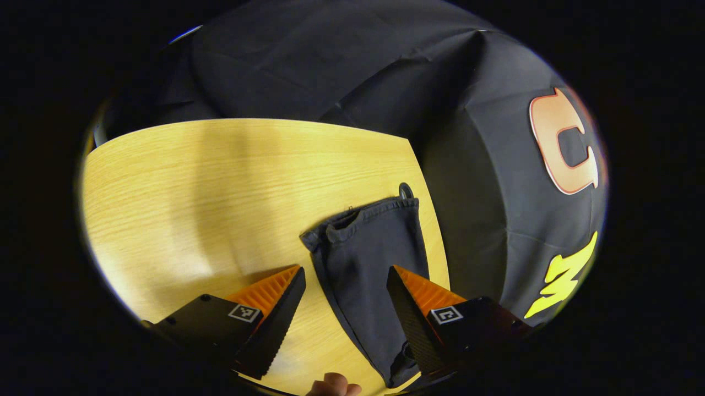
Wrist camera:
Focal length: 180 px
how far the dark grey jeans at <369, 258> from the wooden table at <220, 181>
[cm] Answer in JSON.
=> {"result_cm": 20.4}
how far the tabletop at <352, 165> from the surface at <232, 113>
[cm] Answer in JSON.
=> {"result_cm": 54.7}
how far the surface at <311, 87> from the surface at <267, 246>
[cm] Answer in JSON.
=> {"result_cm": 53.6}
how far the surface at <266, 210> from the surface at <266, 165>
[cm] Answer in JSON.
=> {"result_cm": 5.6}
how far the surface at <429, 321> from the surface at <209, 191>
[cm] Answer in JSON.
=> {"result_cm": 19.7}
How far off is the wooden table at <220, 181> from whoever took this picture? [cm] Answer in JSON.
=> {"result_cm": 13.2}
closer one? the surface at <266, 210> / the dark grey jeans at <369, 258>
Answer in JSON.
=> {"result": "surface at <266, 210>"}
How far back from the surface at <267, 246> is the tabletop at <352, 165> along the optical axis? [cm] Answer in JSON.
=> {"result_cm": 11.9}
